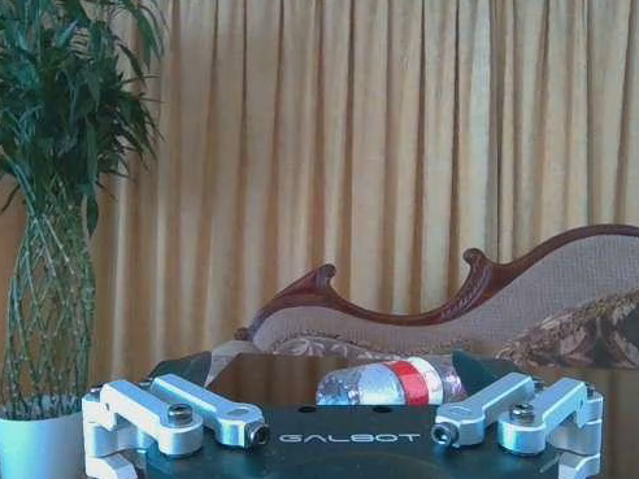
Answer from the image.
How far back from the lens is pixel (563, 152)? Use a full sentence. The range from the camera to pixel (563, 152) is 95.9in.
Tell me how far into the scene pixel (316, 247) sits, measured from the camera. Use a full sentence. The distance between the lens and pixel (316, 247) is 96.9in.
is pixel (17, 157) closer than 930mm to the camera no
